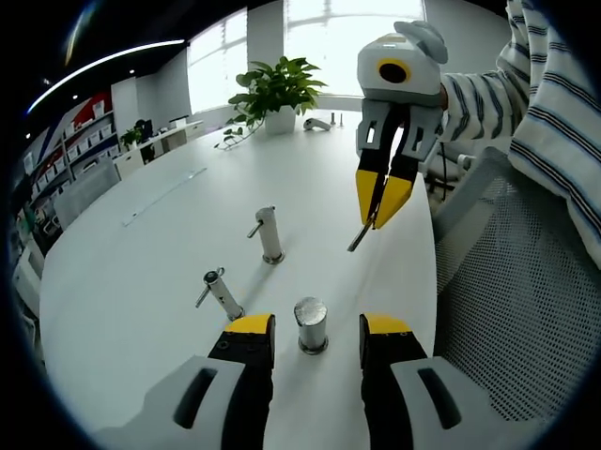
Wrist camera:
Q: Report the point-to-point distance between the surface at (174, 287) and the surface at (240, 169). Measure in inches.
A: 14.0
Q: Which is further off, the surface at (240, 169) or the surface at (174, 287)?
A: surface at (240, 169)
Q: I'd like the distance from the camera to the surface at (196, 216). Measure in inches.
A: 12.2
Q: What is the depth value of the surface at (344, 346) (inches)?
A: 5.9
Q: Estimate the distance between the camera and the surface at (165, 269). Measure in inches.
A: 8.4
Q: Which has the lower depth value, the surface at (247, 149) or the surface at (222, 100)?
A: surface at (247, 149)
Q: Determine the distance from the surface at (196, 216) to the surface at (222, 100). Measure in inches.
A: 138.8
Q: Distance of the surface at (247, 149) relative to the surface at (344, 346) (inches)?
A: 25.8
